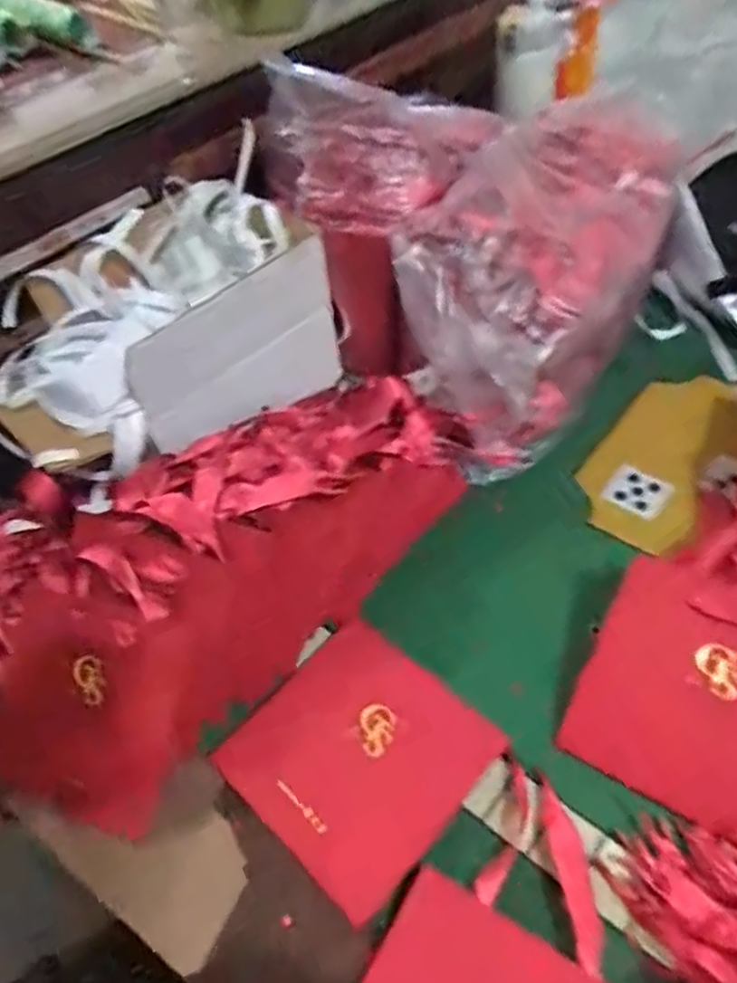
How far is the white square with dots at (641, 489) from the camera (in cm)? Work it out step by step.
Edge pixels: (608, 479), (665, 506)
True span ≈ 5.3 cm
Span in pixels = sqrt((665 - 608)^2 + (506 - 479)^2) = 63 px
Focal length ≈ 680 px
Depth = focal length * true span / span in pixels = 680 * 5.3 / 63 = 57.2 cm
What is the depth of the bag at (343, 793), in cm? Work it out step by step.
Edge pixels: (284, 845), (445, 686)
True span ≈ 14.8 cm
Span in pixels = sqrt((445 - 284)^2 + (845 - 686)^2) = 226 px
Depth = focal length * true span / span in pixels = 680 * 14.8 / 226 = 44.5 cm
